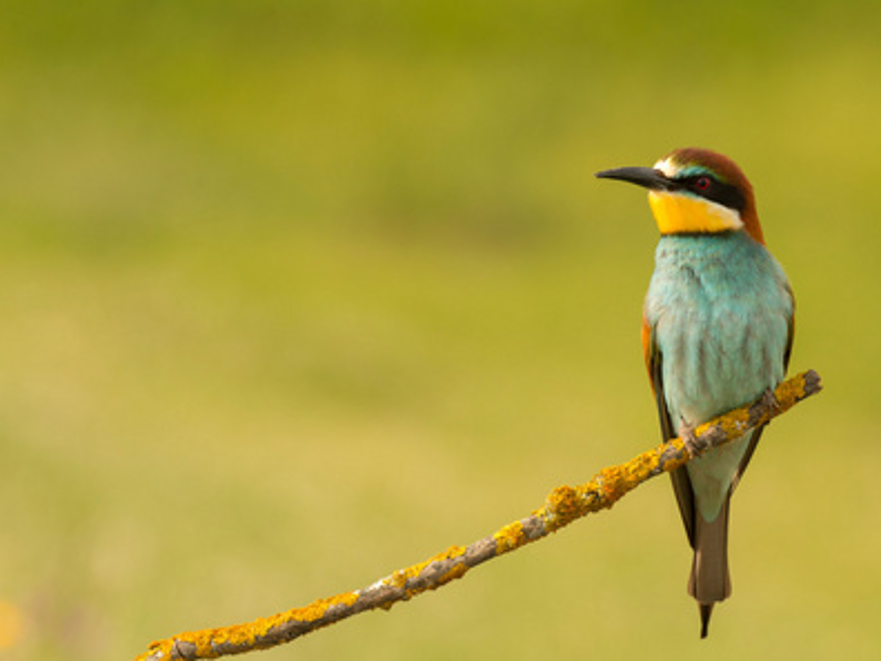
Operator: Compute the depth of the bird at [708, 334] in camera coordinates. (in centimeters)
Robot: It's 83.7 centimeters away.
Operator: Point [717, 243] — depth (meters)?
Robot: About 0.823 meters.
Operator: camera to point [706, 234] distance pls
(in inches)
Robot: 32.4 inches, roughly.
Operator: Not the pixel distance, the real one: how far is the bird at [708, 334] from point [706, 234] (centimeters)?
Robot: Just about 4.9 centimeters.
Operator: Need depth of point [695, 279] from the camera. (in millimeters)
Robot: Its depth is about 830 millimeters.
